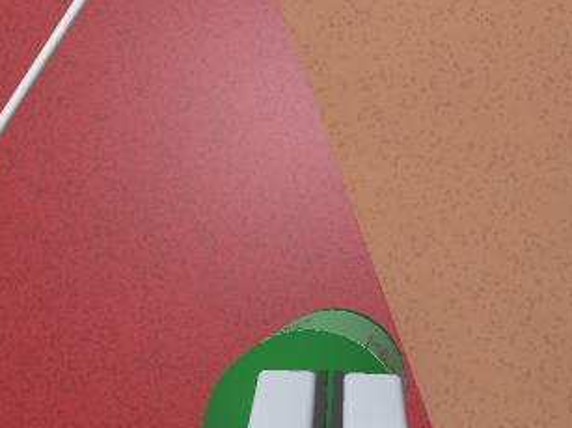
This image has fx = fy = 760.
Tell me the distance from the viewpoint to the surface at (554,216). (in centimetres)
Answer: 34.5 centimetres
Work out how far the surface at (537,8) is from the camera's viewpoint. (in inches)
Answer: 13.8 inches
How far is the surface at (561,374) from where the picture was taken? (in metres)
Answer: 0.341 metres
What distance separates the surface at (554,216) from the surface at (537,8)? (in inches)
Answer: 3.9 inches
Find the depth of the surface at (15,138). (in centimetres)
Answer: 38.6 centimetres
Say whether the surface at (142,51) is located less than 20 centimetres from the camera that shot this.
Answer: No
